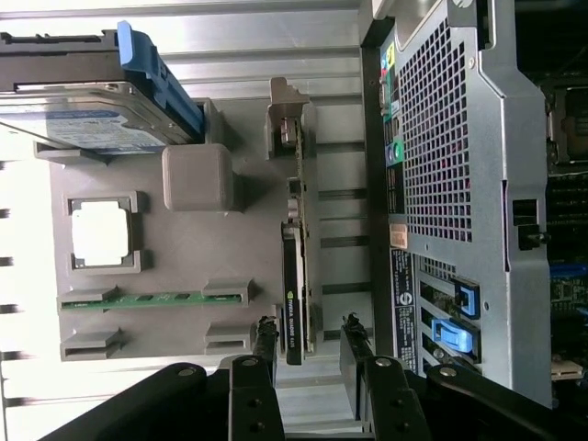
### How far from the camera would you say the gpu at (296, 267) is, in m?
0.225 m

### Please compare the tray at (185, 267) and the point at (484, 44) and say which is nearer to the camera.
The point at (484, 44)

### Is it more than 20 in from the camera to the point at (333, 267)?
No

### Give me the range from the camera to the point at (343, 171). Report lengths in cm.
30.6 cm

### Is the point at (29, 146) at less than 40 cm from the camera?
Yes

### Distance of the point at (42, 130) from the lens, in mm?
204 mm

